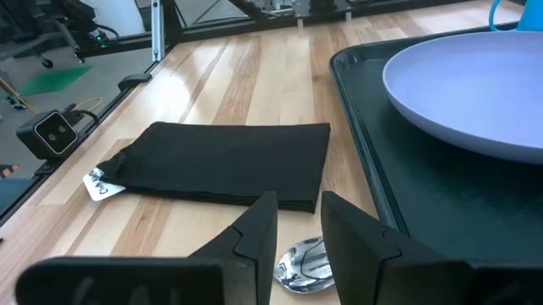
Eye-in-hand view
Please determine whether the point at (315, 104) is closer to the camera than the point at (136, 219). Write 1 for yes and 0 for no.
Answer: 0
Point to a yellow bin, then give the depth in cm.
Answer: I can't see the yellow bin here.
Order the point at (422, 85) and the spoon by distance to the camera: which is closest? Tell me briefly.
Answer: Depth-wise, of the point at (422, 85) and the spoon, the nearer is the spoon.
